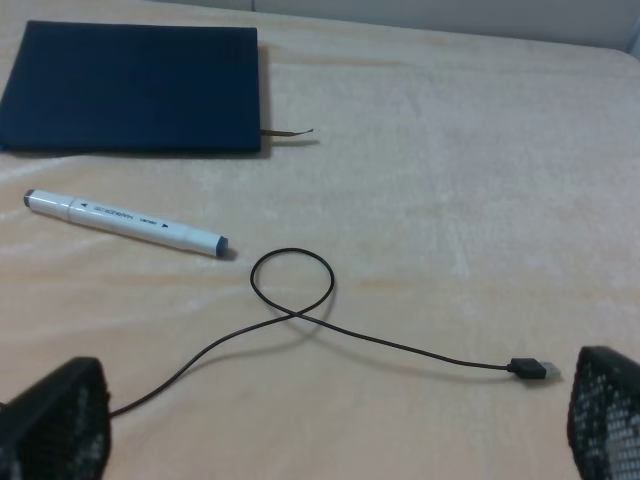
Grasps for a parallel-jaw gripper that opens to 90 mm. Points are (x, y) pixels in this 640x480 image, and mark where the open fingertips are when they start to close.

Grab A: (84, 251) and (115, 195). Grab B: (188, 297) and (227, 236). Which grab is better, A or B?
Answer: A

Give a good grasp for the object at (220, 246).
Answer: [[112, 246], [135, 210]]

